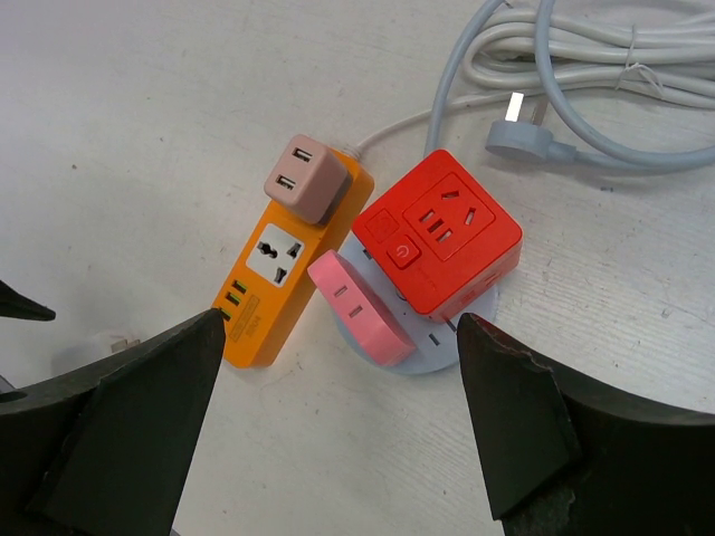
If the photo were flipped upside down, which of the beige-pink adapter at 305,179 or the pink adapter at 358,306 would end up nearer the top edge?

The pink adapter.

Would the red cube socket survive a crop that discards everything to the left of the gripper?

Yes.

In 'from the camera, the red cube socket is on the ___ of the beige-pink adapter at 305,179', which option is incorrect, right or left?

Left.

